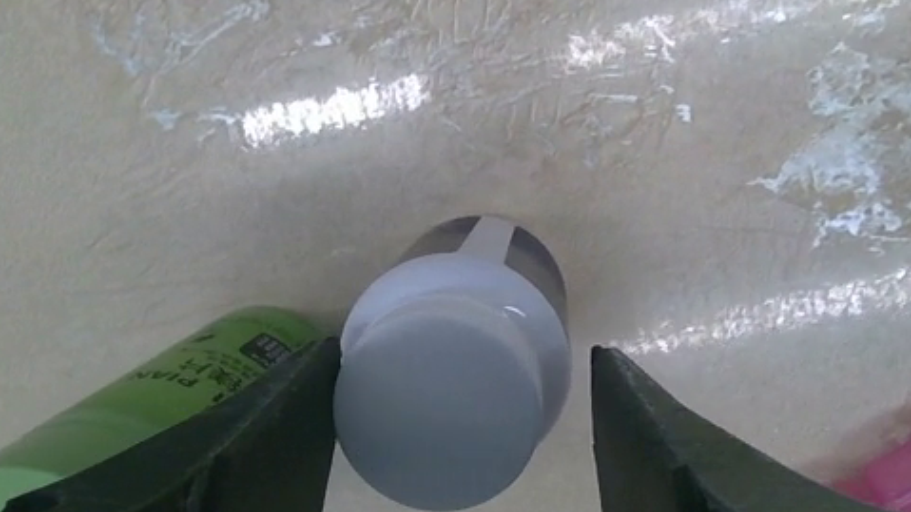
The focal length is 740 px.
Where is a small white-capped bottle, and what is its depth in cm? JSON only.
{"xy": [455, 385], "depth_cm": 13.3}
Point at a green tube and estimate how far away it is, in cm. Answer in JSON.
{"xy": [113, 410], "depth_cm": 14.8}
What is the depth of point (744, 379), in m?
0.22
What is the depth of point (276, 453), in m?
0.10
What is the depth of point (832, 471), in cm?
22.2
